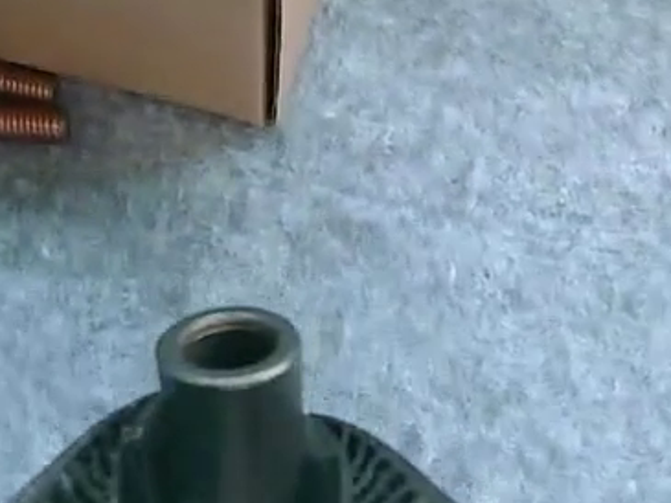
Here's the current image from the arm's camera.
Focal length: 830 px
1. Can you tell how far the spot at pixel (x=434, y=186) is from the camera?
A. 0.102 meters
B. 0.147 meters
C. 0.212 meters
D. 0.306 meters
C
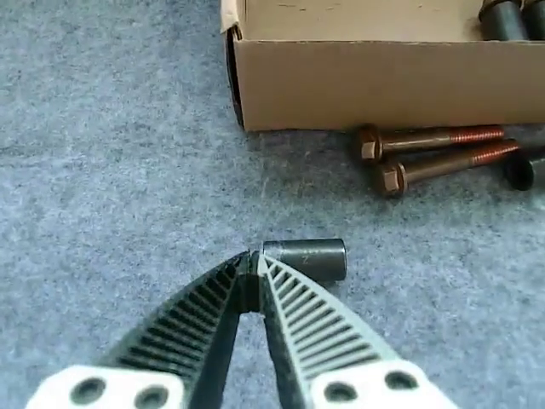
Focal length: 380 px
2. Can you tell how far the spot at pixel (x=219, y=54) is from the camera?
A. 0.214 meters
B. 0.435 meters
A
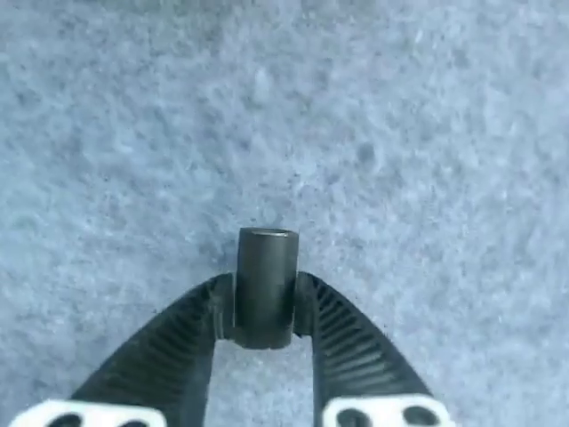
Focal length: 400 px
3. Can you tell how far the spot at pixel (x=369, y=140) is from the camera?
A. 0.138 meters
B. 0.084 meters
A
